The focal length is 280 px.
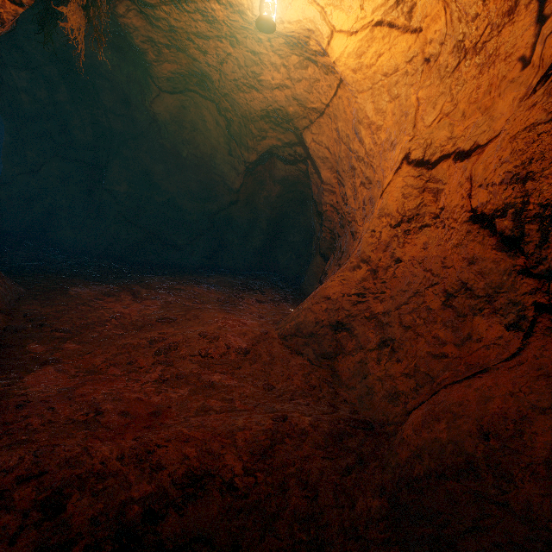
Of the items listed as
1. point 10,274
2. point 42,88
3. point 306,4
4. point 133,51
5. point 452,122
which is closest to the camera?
point 452,122

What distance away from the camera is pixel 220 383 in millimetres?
2602

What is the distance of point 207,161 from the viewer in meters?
7.94

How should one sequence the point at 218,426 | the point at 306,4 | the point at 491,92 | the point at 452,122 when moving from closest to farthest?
the point at 218,426
the point at 491,92
the point at 452,122
the point at 306,4

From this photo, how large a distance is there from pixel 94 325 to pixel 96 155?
6.72 metres

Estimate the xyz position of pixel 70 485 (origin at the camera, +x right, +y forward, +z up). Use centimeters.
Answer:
(-90, 121, -91)

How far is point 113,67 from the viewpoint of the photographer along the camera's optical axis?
21.9ft

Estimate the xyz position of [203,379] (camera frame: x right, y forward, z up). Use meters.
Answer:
(-0.70, 2.63, -0.98)

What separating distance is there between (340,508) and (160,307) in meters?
3.61

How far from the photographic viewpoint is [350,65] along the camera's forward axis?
3.83 meters

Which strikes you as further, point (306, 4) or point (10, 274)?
point (10, 274)

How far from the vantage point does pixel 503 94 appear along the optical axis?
6.99 feet

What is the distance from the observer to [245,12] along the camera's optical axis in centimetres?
409

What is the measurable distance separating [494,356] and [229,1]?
5474 millimetres

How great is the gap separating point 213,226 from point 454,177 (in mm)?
7127

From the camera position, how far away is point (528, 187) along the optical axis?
1540 millimetres

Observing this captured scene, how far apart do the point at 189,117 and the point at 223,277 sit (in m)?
4.32

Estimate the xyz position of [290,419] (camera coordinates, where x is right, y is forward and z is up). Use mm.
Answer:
(98, 1899, -988)

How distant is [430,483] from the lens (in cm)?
129

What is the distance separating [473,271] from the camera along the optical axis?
6.53 ft

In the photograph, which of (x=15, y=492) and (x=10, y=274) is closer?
(x=15, y=492)

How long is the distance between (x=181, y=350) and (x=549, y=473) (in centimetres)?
285

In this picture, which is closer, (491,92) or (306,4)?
(491,92)
